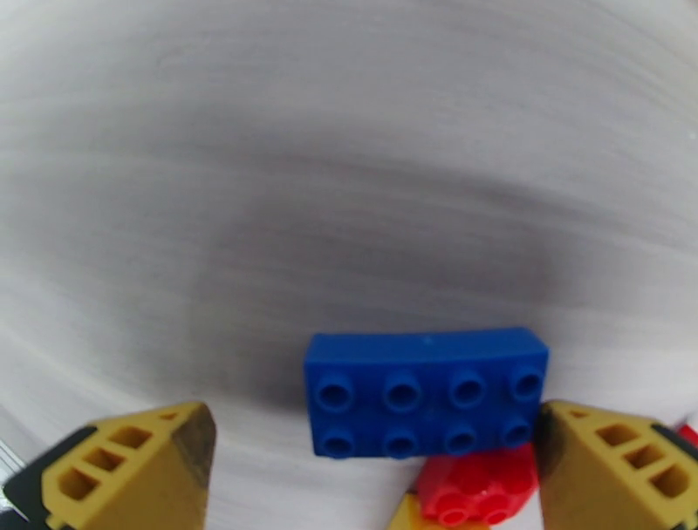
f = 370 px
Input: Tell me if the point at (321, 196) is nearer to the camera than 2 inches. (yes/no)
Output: No.
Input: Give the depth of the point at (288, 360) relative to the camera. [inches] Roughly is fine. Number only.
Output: 4
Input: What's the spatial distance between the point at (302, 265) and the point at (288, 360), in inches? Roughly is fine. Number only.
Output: 1
